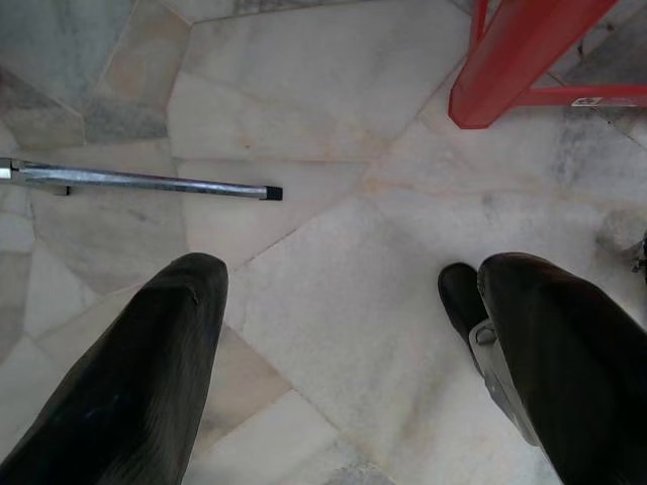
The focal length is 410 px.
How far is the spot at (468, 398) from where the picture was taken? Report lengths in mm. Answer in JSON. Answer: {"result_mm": 634}
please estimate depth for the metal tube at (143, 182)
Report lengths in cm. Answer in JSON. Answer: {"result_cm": 50.4}
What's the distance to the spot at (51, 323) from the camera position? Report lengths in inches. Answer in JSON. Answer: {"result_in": 29.7}
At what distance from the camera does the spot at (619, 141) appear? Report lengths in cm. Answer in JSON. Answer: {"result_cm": 59.4}
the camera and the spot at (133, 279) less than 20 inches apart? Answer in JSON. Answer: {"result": false}
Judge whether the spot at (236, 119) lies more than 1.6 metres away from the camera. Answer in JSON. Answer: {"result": false}
